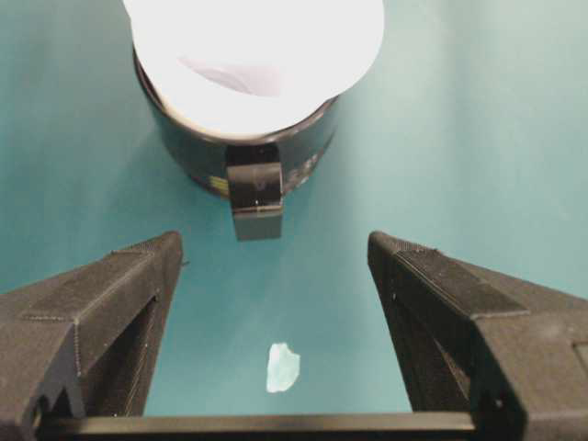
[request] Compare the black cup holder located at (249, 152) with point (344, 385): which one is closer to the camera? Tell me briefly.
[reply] It looks like the black cup holder located at (249, 152) is nearer.
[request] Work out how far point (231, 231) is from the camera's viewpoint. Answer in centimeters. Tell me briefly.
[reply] 23.7cm from the camera.
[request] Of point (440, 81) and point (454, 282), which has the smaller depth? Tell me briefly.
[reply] Going with point (454, 282).
